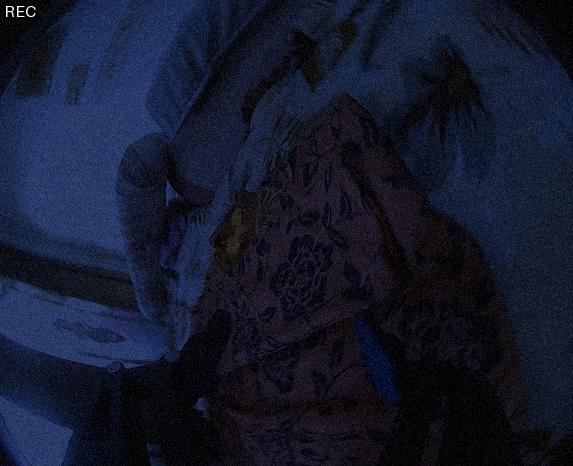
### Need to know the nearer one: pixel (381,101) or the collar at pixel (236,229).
pixel (381,101)

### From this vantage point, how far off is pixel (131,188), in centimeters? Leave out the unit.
39.0

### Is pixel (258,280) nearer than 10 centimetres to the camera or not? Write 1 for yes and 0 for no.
0

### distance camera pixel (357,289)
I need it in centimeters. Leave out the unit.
14.6

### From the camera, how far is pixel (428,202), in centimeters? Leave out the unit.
12.4

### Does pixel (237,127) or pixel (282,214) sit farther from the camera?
pixel (237,127)

